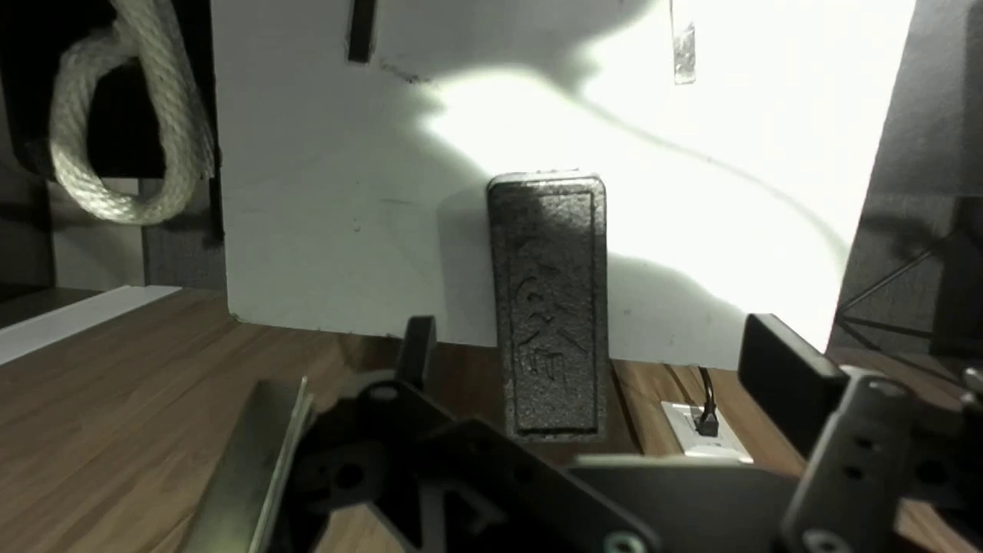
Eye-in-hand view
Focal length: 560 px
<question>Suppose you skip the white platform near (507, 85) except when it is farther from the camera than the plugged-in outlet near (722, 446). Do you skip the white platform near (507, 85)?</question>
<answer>yes</answer>
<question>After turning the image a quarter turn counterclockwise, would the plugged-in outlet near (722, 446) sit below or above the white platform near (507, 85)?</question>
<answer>above</answer>
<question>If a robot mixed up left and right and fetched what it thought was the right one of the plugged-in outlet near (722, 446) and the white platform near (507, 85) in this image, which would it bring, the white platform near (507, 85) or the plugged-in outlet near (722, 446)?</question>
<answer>the white platform</answer>
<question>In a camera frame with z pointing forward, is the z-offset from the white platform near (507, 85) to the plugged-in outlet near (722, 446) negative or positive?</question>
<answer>positive</answer>
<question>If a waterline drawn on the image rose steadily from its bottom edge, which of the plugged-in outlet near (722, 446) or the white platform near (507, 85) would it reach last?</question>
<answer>the white platform</answer>
